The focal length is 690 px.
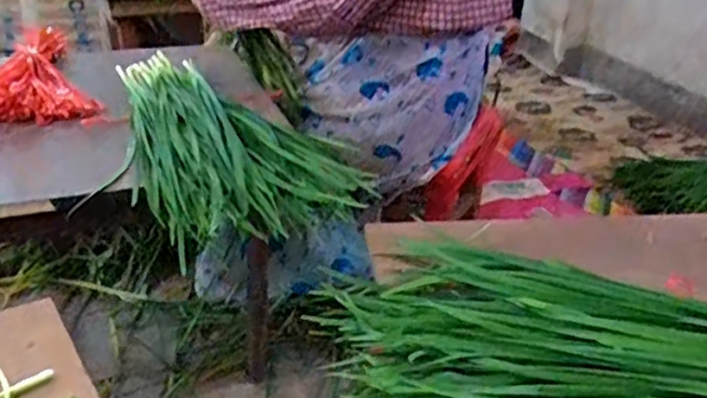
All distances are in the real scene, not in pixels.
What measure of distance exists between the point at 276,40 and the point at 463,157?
381 millimetres

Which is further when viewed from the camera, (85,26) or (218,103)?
(85,26)

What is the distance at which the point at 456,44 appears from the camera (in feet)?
3.678

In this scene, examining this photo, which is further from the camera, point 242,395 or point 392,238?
point 242,395

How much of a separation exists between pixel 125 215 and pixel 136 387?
43.0cm

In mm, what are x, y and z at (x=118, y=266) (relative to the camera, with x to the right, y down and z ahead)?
(-474, 137, 1387)

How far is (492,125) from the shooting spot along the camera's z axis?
136.3 cm

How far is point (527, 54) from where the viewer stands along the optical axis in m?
2.719

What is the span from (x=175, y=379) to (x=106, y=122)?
0.419 meters

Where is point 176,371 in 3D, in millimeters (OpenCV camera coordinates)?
(-288, 281, 1120)

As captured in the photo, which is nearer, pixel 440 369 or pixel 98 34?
pixel 440 369

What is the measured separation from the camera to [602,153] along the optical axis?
75.90 inches

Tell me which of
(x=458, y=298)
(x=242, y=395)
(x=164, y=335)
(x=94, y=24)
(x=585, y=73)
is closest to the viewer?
(x=458, y=298)

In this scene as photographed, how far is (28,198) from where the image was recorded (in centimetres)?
81.2

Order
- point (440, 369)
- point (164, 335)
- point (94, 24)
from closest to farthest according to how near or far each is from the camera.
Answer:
point (440, 369)
point (164, 335)
point (94, 24)

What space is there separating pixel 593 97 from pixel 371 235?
66.36 inches

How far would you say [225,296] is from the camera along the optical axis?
4.137 feet

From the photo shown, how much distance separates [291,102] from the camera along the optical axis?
1.196m

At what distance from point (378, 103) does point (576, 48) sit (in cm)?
159.5

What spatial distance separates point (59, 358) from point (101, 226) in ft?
2.556

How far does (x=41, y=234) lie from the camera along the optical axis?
53.30 inches

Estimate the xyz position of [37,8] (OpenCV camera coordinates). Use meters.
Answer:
(-0.934, -0.563, 2.031)

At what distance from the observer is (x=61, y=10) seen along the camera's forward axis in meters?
2.039
